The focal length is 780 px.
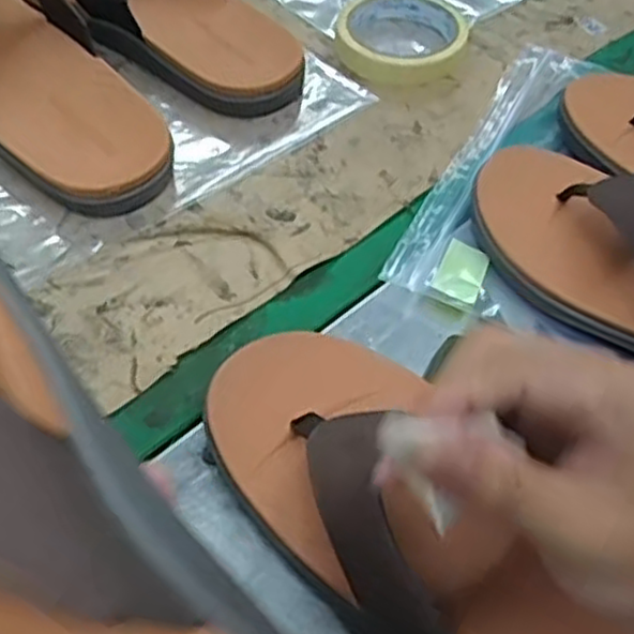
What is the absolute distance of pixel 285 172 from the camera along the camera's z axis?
1.658ft

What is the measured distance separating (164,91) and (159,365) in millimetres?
235

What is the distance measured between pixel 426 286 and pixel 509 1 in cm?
32.9

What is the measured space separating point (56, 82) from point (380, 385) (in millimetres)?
297

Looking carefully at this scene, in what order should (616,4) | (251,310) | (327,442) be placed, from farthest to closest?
(616,4) → (251,310) → (327,442)

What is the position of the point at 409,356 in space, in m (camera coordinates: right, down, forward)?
(0.051, 0.021, 0.431)

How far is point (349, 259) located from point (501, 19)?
29.4cm

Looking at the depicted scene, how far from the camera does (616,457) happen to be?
0.229 m

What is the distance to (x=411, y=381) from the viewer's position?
382 millimetres

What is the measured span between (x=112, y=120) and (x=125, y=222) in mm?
70

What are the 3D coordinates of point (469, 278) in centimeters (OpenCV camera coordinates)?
(8.7, -2.2, 44.6)

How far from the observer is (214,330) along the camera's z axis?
16.69 inches

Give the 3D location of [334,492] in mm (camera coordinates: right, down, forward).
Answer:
(7, 69, 312)

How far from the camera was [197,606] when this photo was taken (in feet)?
0.571

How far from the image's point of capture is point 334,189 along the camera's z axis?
0.498 metres

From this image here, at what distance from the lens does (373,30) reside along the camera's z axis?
2.030 feet

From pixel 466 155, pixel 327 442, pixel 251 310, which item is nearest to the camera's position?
pixel 327 442

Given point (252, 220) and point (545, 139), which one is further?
point (545, 139)

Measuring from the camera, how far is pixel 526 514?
224 millimetres

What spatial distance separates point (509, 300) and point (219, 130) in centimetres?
23.5

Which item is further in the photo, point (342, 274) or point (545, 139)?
point (545, 139)

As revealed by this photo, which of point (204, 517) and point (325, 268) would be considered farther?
point (325, 268)

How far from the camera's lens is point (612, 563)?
22.7 centimetres
